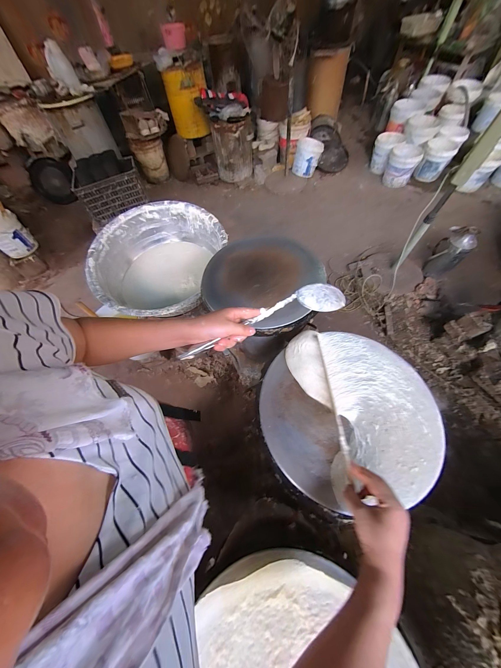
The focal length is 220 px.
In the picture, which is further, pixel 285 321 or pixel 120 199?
pixel 120 199

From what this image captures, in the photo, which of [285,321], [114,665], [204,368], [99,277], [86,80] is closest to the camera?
[114,665]

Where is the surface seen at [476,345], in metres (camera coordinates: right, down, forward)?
(1.128, 0.055, 1.113)

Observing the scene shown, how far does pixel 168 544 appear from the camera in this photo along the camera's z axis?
0.200 meters

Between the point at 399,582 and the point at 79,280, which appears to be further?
the point at 79,280

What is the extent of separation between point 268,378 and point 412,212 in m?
2.237

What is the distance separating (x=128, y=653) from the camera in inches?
5.52

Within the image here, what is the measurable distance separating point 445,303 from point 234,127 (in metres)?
2.240

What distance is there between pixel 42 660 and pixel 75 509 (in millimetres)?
75

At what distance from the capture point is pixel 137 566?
0.553 feet

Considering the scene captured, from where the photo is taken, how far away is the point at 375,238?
181.7 centimetres

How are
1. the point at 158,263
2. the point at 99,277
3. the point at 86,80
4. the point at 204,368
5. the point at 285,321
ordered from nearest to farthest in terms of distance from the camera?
1. the point at 285,321
2. the point at 99,277
3. the point at 158,263
4. the point at 204,368
5. the point at 86,80

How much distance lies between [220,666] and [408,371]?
596mm

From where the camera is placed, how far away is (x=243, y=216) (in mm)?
2217

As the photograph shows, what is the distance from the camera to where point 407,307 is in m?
1.493

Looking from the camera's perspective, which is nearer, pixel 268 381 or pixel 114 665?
pixel 114 665

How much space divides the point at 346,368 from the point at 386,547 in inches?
12.22

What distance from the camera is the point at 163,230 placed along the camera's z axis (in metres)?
1.084

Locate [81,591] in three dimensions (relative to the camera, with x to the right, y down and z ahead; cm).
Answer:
(-10.6, 16.1, 13.9)

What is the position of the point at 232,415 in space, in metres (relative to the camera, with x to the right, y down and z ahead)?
(-0.105, 0.469, 1.287)

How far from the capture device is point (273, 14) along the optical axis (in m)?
1.402

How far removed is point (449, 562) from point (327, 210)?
7.603 ft

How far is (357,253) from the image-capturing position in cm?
178.7
